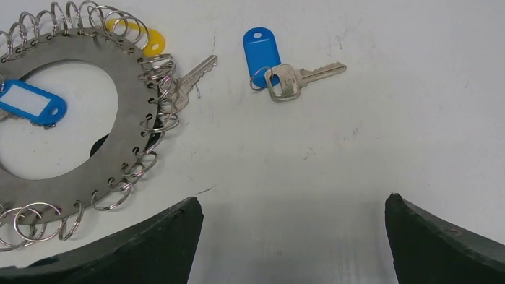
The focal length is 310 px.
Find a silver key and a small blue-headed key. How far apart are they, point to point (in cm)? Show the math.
Silver key: pixel (295, 79), depth ≈ 20.2 cm
Small blue-headed key: pixel (25, 100), depth ≈ 20.2 cm
Offset in the image plane ≈ 17.7 cm
Depth offset = 20.2 - 20.2 = 0.0 cm
Straight-line distance = sqrt(offset in the image plane^2 + depth offset^2) = sqrt(17.7^2 + 0.0^2) = 17.7 cm
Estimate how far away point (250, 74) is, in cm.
20.7
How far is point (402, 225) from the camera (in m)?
0.12
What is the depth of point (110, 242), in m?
0.09
